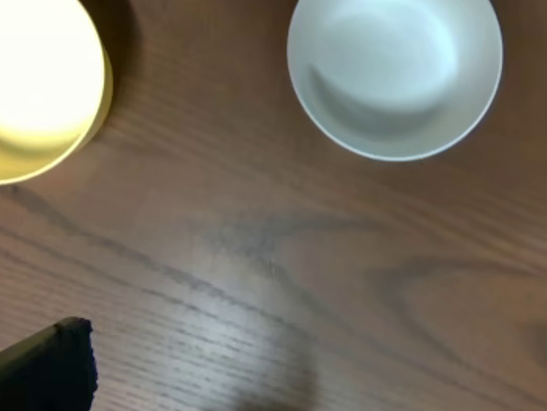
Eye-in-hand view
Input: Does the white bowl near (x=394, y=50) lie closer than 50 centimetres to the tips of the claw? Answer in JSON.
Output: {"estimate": true}
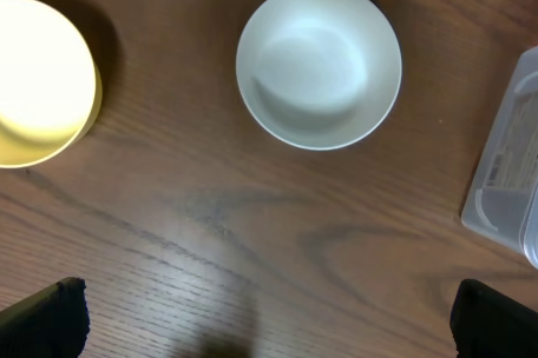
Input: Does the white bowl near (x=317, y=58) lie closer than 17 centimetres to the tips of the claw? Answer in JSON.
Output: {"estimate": false}
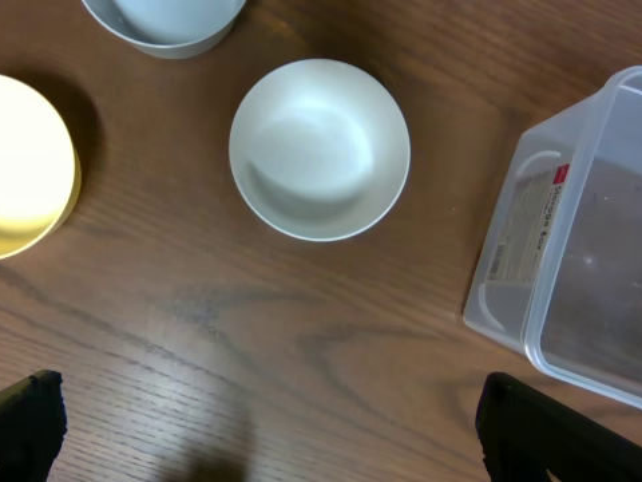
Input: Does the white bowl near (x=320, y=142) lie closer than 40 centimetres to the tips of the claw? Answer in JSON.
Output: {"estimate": true}
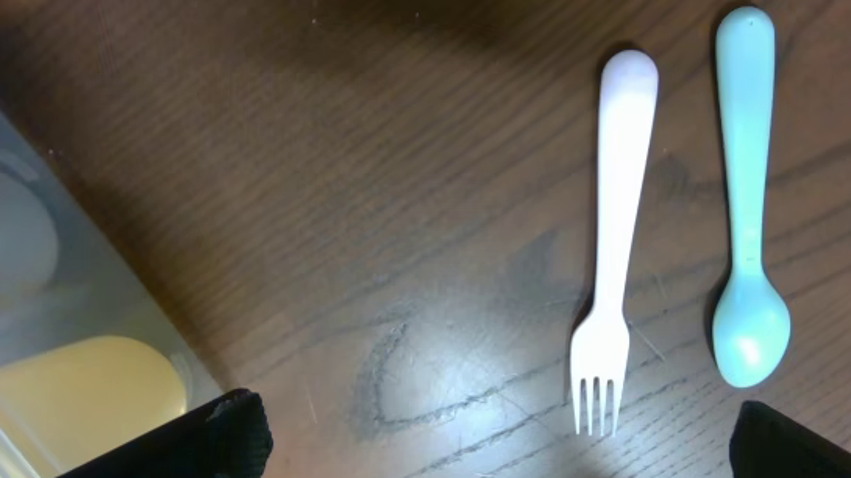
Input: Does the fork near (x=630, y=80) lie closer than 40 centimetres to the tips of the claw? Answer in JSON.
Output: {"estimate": true}
